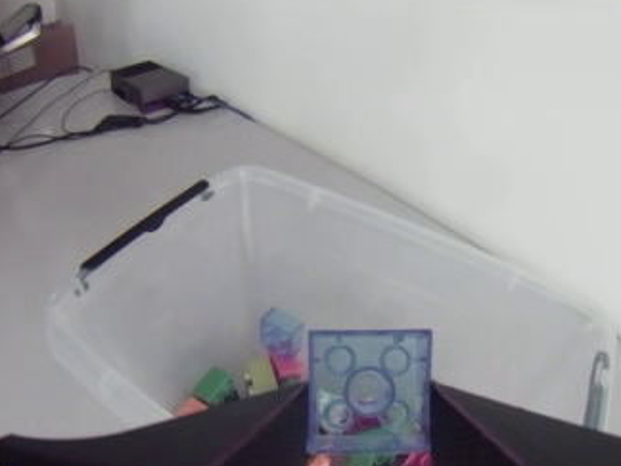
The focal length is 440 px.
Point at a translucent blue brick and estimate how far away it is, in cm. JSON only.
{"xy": [367, 386], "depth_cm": 10.2}
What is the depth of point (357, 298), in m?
0.315
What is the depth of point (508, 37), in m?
0.414
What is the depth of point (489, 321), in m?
0.278
